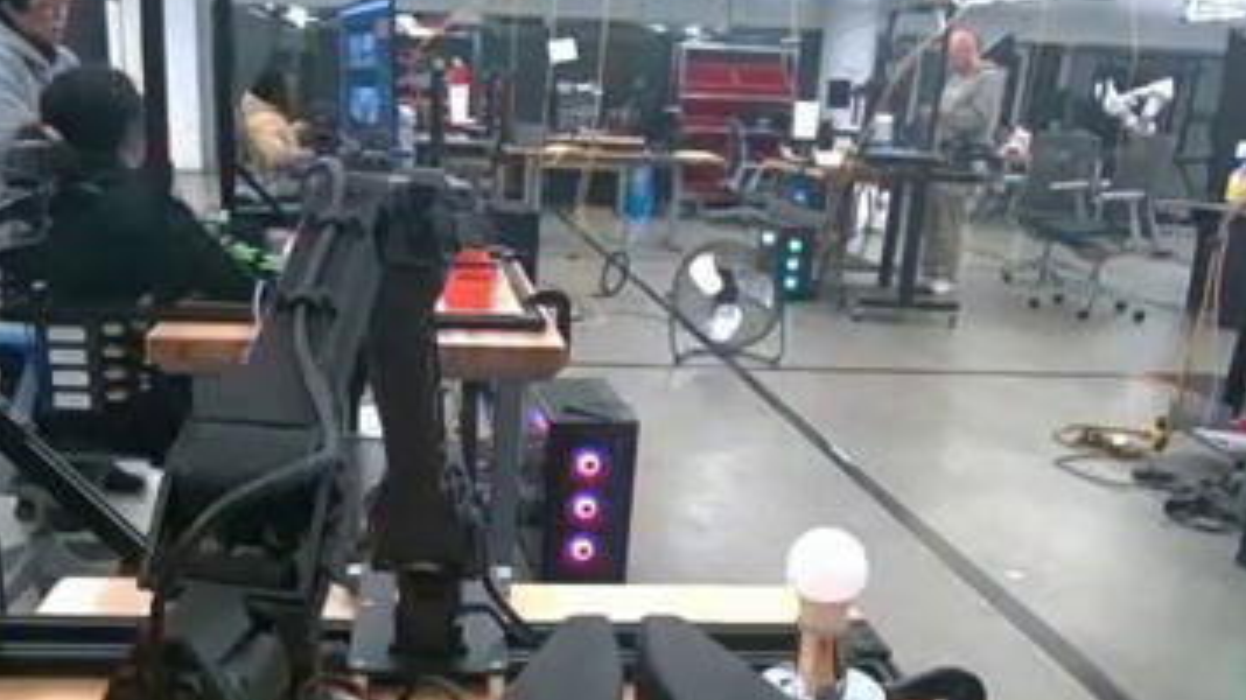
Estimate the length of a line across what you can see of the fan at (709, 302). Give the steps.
Actual span ≈ 55.8 cm
Edge pixels: (670, 302), (778, 302)
Apparent span = 778 - 670 = 108 px
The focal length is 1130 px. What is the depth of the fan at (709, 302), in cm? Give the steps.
Depth = focal length * actual span / apparent span = 1130 * 55.8 / 108 = 583.8 cm
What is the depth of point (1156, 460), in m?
4.426
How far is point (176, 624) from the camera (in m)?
0.436
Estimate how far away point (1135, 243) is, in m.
5.401
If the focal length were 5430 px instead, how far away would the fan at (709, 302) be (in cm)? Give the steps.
Depth = focal length * actual span / apparent span = 5430 * 55.8 / 108 = 2805.5 cm
